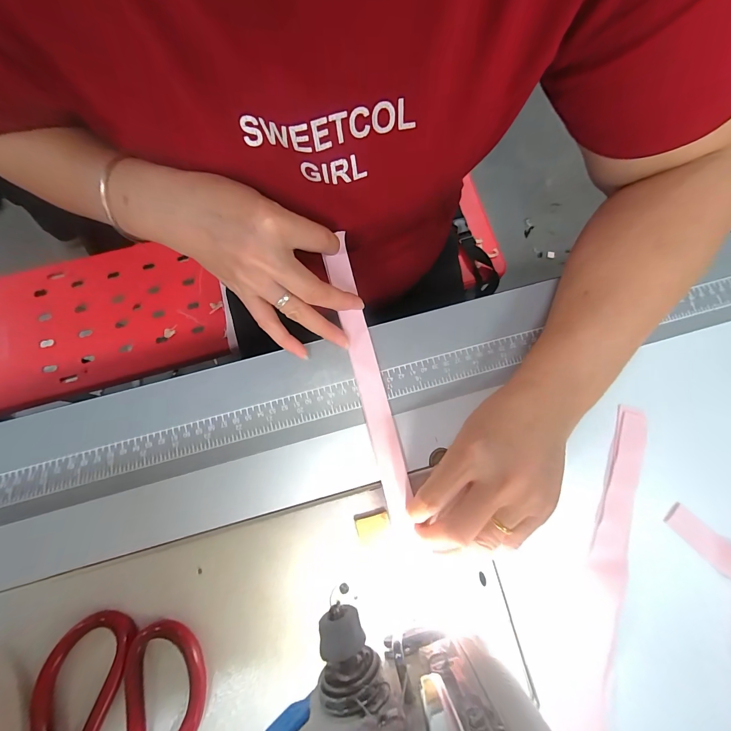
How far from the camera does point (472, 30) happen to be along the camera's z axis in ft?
0.553

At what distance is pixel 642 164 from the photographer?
22.3cm

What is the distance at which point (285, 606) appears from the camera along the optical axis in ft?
0.757

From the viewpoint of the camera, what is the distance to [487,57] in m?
0.179

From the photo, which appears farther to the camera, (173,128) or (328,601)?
(328,601)

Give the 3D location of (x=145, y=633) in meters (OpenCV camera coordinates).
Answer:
(-0.154, 0.188, 0.221)

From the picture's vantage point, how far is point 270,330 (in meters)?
0.246

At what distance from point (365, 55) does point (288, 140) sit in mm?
62

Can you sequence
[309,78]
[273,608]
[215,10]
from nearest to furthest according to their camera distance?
[215,10]
[309,78]
[273,608]

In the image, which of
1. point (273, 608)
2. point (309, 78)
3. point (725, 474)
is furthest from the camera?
point (725, 474)

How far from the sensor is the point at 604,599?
22.9 centimetres

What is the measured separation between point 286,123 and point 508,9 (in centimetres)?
13.1

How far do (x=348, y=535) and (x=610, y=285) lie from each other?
260mm

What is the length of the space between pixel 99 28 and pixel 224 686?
398mm

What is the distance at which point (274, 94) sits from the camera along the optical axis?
7.09 inches

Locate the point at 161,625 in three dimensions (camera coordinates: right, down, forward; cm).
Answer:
(-14.6, 18.6, 22.6)

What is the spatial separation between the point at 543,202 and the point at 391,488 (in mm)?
1261

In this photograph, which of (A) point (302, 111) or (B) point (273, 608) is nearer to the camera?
(A) point (302, 111)

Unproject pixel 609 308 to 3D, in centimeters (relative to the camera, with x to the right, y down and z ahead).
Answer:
(16.8, -3.9, 21.7)

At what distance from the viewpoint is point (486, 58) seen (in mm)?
179

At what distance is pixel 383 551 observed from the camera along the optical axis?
24.2 centimetres

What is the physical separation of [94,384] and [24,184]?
0.401 meters

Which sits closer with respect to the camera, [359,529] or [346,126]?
[346,126]
